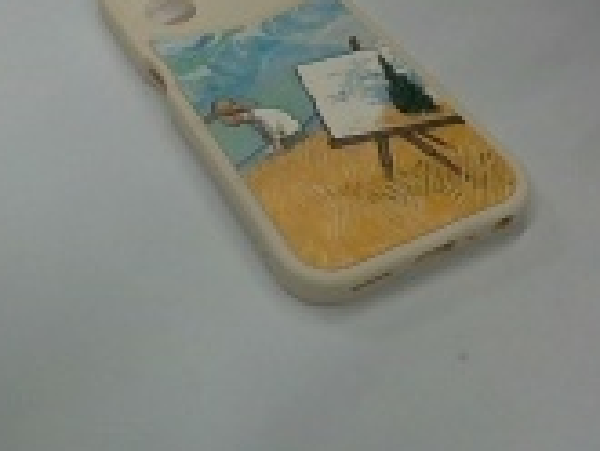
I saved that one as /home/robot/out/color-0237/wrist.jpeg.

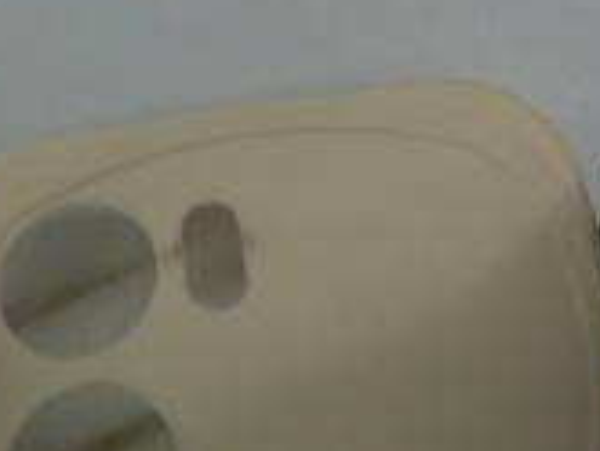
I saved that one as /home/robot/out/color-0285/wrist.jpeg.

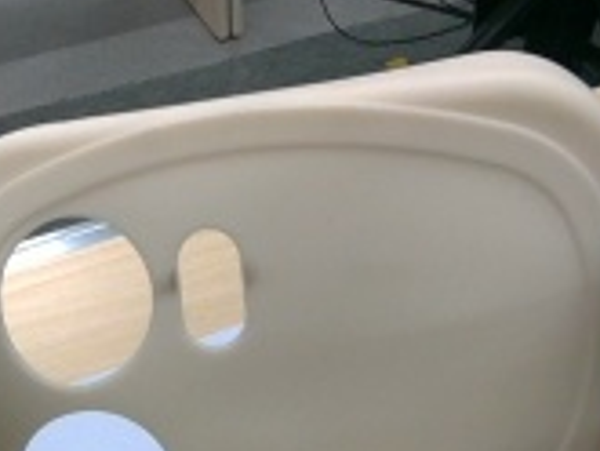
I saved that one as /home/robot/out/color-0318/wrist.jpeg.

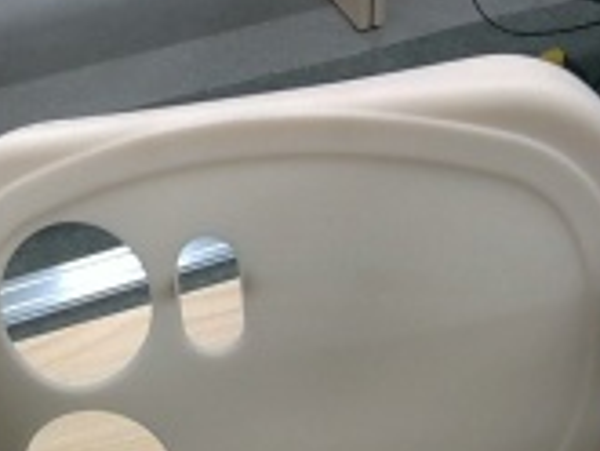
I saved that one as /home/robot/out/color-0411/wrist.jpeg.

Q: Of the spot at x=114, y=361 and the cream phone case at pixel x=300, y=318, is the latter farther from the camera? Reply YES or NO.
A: NO
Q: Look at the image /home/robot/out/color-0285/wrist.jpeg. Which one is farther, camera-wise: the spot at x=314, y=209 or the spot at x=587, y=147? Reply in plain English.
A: the spot at x=587, y=147
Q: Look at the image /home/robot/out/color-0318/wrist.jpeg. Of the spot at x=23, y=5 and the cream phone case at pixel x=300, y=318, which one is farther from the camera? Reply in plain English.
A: That would be the spot at x=23, y=5.
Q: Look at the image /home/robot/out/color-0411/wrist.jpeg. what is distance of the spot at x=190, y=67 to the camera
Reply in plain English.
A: I'd estimate 168.8 cm.
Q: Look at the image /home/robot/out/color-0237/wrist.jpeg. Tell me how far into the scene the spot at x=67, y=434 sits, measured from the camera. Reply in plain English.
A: Approximately 19.0 cm.
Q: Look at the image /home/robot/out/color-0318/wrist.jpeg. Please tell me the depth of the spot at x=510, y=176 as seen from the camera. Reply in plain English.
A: Roughly 9.0 cm.
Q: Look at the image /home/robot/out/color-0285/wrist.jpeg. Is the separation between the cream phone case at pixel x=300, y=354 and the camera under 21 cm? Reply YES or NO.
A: YES
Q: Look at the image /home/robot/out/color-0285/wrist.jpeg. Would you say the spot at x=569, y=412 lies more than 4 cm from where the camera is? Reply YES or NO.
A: YES
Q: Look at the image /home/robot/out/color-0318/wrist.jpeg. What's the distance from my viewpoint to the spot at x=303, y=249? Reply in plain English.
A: I'd say 9.0 cm.
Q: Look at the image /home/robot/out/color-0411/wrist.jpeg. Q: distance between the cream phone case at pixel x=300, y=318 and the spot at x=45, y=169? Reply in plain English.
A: About 3.3 cm apart.
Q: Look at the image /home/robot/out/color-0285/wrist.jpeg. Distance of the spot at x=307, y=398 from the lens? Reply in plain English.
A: That's 9.0 cm.
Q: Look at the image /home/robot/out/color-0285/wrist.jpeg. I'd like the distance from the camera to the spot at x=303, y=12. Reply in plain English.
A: About 13.7 cm from the camera.
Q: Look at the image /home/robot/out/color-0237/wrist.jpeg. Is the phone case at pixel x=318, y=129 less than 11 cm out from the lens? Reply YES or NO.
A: NO
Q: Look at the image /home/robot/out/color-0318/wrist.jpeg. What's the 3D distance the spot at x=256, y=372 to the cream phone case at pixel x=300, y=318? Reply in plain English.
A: Around 0.8 cm, point to point.
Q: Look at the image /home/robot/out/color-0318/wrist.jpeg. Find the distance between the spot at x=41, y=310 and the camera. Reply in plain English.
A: Looks like 40.8 cm.
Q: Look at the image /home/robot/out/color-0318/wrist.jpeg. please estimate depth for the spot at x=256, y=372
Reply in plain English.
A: It's about 9.4 cm away.
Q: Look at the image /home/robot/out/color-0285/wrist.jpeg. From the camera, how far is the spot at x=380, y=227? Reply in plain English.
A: Depth: 9.3 cm.
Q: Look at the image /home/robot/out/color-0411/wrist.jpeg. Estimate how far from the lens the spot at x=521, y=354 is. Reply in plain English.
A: About 9.7 cm.
